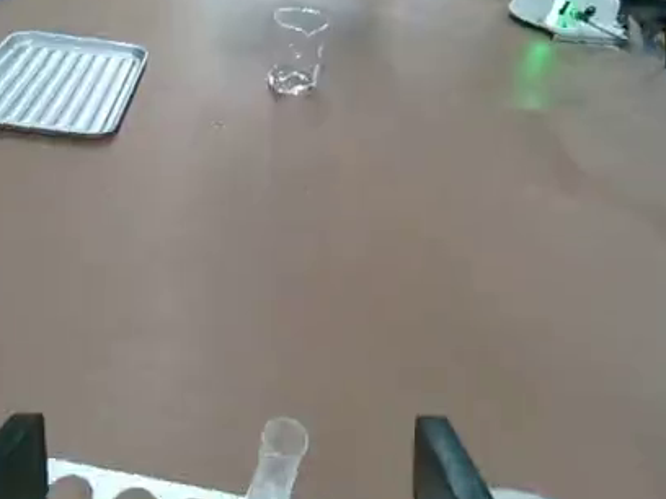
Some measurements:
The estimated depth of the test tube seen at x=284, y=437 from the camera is 25.4 cm.
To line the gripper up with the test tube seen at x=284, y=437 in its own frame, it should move 1.4 cm to the right and 5.0 cm down.
